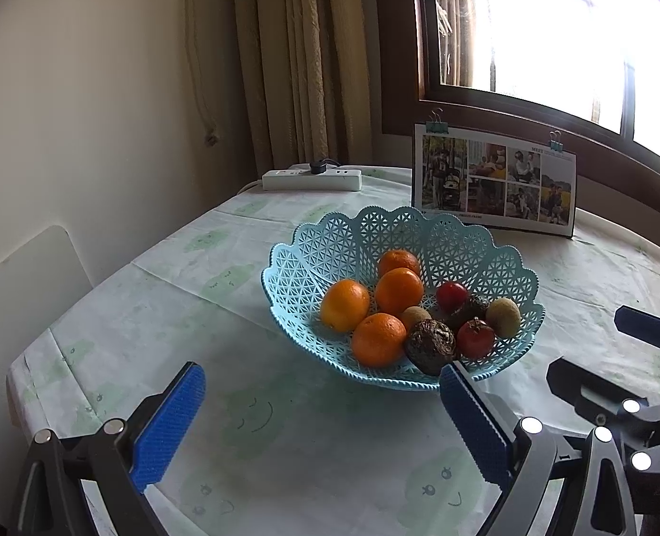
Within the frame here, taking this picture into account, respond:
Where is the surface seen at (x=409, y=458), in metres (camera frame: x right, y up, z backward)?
(0.049, -0.112, -0.142)

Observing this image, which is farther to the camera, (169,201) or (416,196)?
(169,201)

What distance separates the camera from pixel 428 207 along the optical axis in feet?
1.293

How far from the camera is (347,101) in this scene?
70.7 cm

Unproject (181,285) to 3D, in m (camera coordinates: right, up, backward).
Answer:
(-0.165, -0.017, -0.295)

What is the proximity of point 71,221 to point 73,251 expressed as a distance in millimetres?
66

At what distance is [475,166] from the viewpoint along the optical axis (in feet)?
1.204

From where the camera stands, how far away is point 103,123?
442 mm

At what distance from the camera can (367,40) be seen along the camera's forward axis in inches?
25.80

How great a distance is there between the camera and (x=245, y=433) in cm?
15.9

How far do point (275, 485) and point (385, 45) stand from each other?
0.961m

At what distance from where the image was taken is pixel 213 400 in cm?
17.9

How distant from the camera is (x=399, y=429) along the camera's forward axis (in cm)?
16.0

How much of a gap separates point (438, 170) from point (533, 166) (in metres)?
0.162

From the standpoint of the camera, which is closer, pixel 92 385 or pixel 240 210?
pixel 92 385

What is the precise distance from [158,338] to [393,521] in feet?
0.771

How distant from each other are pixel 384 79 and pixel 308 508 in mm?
938

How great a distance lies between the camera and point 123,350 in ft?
0.695

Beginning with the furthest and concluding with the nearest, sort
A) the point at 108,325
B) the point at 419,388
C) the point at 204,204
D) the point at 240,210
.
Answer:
the point at 204,204, the point at 240,210, the point at 108,325, the point at 419,388

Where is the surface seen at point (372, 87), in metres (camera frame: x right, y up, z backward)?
(0.129, 0.538, -0.749)

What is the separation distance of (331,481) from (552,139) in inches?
20.96

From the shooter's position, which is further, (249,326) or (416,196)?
(416,196)

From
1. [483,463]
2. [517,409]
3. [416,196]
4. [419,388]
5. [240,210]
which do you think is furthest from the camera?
[240,210]
